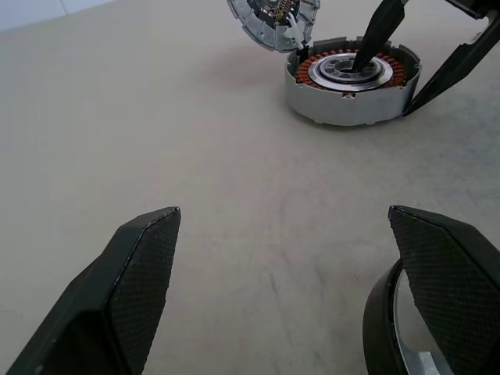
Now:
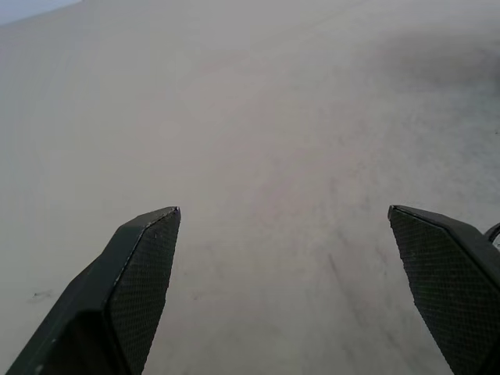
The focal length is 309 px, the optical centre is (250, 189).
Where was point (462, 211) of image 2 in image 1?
hidden
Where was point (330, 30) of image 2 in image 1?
hidden
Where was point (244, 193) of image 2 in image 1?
[209, 209]
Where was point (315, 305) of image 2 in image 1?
[269, 319]
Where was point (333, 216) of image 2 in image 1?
[293, 232]
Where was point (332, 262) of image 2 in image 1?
[289, 277]
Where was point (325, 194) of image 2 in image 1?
[287, 210]
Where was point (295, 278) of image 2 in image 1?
[253, 293]
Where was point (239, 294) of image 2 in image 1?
[197, 309]
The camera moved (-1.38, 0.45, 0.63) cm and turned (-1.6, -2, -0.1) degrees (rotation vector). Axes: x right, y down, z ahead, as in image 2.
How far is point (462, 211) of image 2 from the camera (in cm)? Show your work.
Same point in image 1: hidden, so can't triangulate
Estimated depth ≈ 14.6 cm
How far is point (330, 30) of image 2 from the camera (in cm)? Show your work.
Same point in image 1: hidden, so can't triangulate
Estimated depth ≈ 29.5 cm
